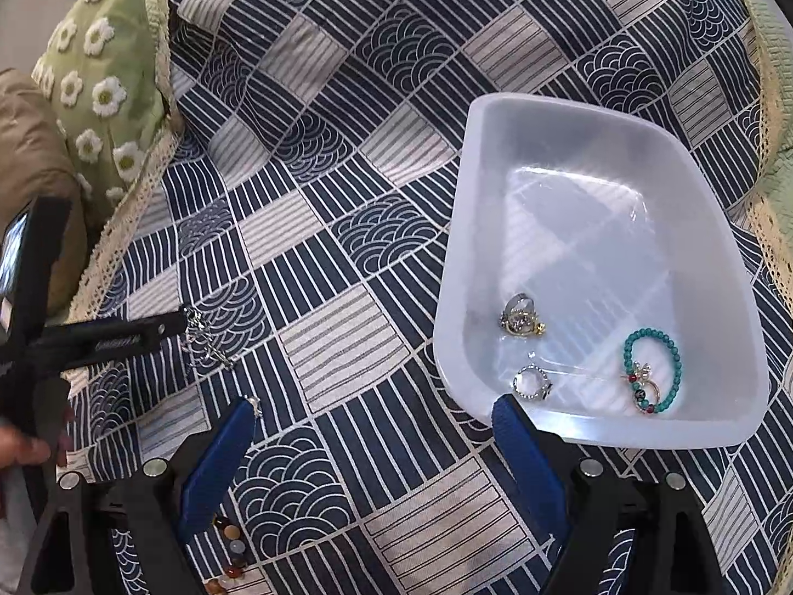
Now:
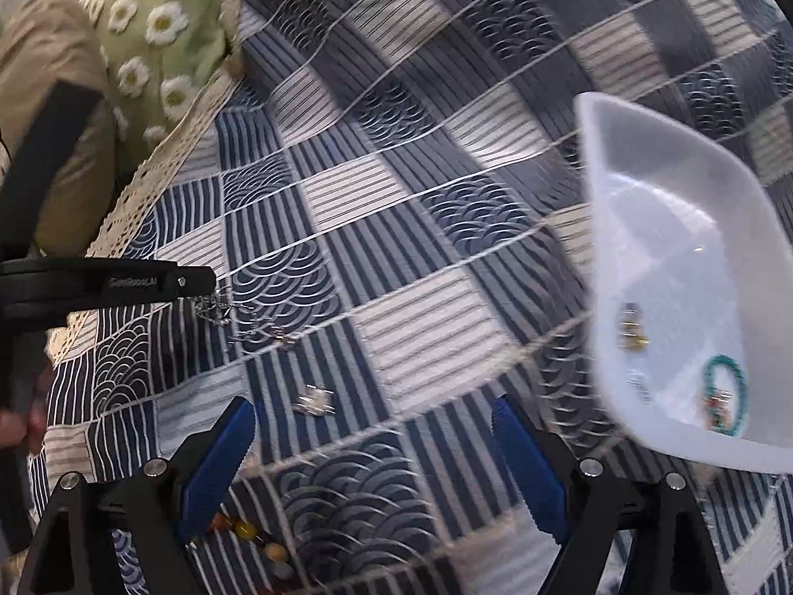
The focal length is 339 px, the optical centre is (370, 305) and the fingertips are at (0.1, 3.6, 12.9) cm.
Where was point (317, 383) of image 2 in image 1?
[252, 394]
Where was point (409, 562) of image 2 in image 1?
[332, 535]
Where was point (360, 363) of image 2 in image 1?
[283, 374]
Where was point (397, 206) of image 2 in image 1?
[316, 234]
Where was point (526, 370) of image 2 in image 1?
[420, 367]
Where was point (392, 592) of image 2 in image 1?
[323, 561]
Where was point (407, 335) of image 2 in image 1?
[320, 347]
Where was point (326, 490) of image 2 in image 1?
[264, 478]
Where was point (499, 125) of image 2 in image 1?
[408, 142]
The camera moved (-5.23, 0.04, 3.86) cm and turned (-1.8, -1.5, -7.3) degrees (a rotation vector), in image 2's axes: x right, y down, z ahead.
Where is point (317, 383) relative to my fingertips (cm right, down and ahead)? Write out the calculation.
Same point in image 1: (252, 394)
Lens distortion: too large to triangulate
Estimated depth ≈ 18.3 cm
Right of the camera = (x - centre x) × depth / focal length = (317 - 370) × 18.3 / 339 = -2.9 cm
Down from the camera = (y - centre y) × depth / focal length = (383 - 305) × 18.3 / 339 = 4.2 cm
From the fingertips = (right, down, depth) - fingertips = (-2.9, 4.2, 18.3) - (0.1, 3.6, 12.9) = (-3.0, 0.6, 5.4) cm
Between the fingers? no
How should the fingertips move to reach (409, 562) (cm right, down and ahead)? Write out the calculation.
Same point in image 1: (332, 535)
Lens distortion: too large to triangulate
Estimated depth ≈ 12.7 cm
Right of the camera ≈ 1.9 cm
Down from the camera ≈ 12.3 cm
From the fingertips = (right, down, depth) - fingertips = (1.9, 12.3, 12.7) - (0.1, 3.6, 12.9) = (1.8, 8.7, -0.2) cm
Between the fingers? no
